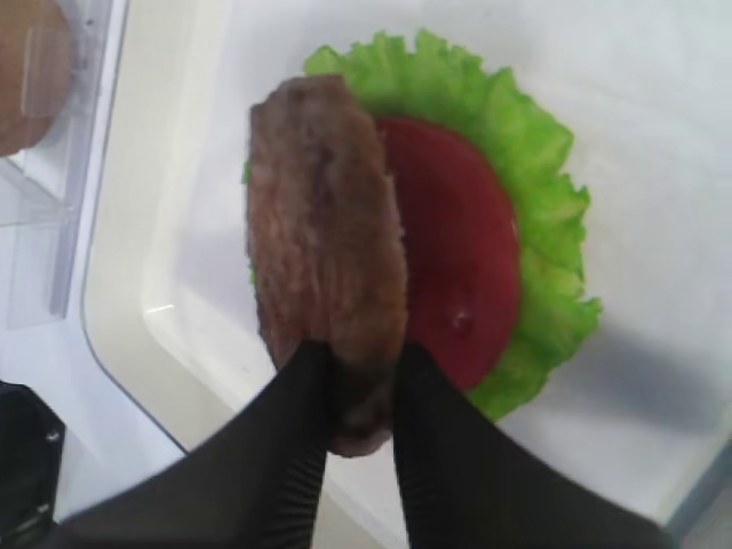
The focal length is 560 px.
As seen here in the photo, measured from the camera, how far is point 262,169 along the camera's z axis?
138mm

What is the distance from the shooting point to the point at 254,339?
0.743ft

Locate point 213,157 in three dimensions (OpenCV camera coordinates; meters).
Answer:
(-0.062, -0.040, 0.221)

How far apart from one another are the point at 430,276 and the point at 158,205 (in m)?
0.147

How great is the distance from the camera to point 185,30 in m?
0.209

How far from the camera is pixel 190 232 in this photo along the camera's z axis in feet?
0.779

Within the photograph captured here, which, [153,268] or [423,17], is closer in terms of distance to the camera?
[423,17]

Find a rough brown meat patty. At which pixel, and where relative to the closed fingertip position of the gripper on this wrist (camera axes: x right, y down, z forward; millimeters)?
[326,252], offset (-8, -26, -16)

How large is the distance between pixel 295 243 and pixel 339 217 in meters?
0.027

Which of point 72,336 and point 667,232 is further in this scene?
point 72,336

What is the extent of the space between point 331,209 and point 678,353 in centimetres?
10.0

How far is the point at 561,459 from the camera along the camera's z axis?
6.49 inches

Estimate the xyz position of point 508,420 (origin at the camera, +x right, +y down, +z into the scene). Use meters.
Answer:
(0.043, 0.050, 0.172)

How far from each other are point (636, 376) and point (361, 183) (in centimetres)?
9.7

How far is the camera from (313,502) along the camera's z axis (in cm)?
10.2

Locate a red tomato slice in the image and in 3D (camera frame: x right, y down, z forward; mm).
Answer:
(451,252), at (21, -1, 140)

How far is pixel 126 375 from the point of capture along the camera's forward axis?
0.810 ft

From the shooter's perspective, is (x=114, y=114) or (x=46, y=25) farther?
(x=46, y=25)

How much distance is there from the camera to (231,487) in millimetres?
65
